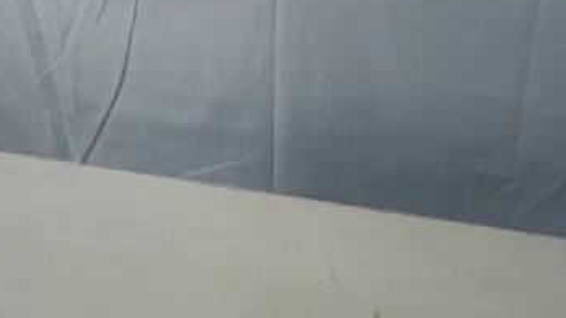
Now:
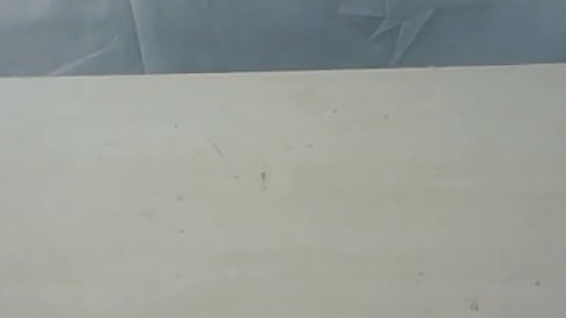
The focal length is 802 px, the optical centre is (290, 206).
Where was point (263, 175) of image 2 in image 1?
[377, 317]
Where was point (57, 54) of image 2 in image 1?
[198, 158]
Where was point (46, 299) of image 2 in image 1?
out of view
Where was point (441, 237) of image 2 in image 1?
out of view
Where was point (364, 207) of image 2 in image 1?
out of view
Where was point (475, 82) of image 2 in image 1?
out of view
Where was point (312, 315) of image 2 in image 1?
out of view
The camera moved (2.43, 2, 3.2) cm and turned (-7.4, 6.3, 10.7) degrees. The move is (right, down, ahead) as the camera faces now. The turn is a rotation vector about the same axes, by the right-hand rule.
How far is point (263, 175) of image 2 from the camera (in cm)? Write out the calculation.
Same point in image 1: (377, 317)
Lens distortion: small
Without the rotation = (377, 317) rotated by (7.4, -6.3, -10.7) degrees = (298, 203)
Parallax in x = 298 − 263 = 35 px
Pixels from centre = 298 − 290 = 8 px
Depth = (focal length × move right − pixels from centre × move ahead) / parallax = (802 × 2.43 − 8 × 3.2) / 35 = (1948.86 − 25.6) / 35 = 1923.26 / 35 = 55.0 cm
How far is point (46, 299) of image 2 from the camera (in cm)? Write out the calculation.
Same point in image 1: out of view, so can't triangulate
Depth ≈ 44.9 cm
